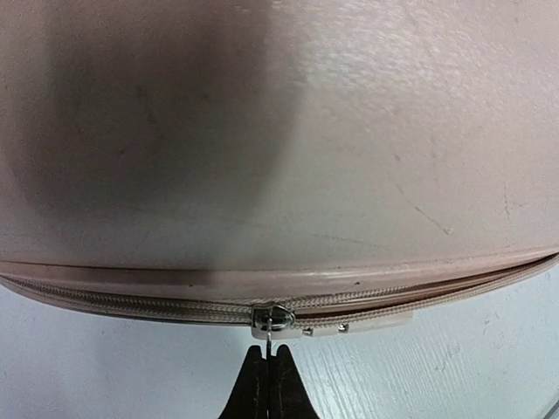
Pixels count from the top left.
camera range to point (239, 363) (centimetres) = 19.3
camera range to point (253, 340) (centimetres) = 20.1
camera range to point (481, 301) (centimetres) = 22.0
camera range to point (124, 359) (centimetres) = 18.5
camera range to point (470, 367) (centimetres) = 19.4
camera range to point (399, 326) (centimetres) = 21.0
